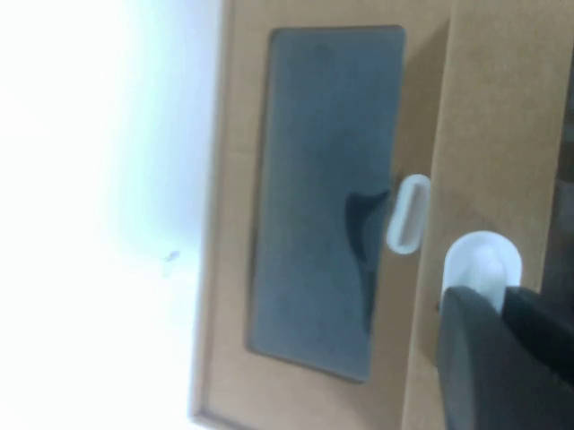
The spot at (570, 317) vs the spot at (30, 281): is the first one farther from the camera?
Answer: No.
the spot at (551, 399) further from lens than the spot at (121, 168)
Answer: No.
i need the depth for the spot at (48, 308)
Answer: 23.2 centimeters.
